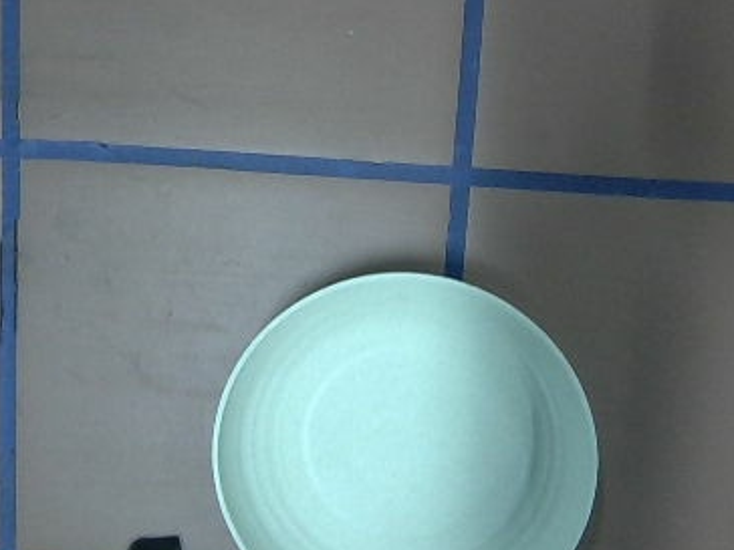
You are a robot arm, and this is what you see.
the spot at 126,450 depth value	0.528 m
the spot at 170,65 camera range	0.488 m
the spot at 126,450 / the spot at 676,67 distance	0.359 m
